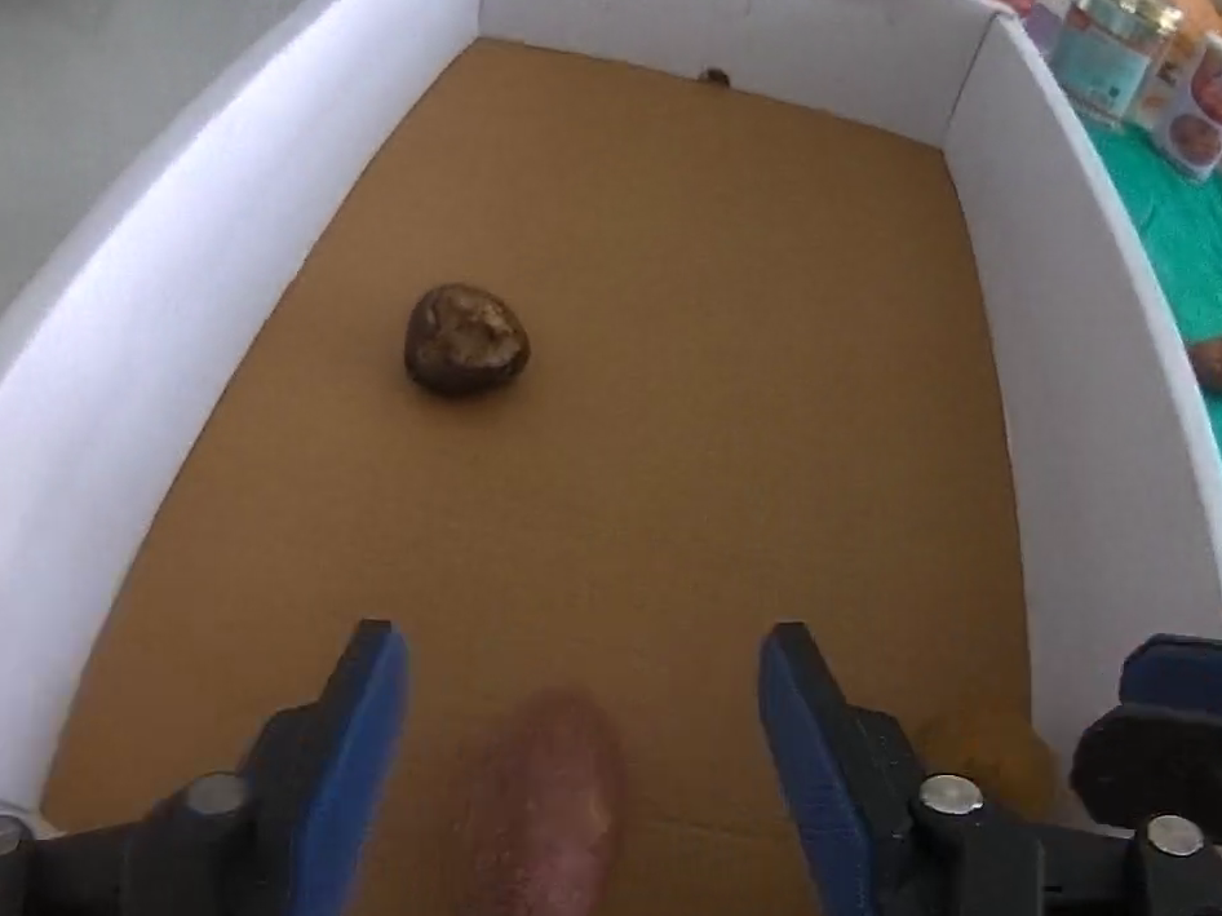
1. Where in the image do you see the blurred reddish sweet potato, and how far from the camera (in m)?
<543, 846>, 0.15 m
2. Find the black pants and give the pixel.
Not found
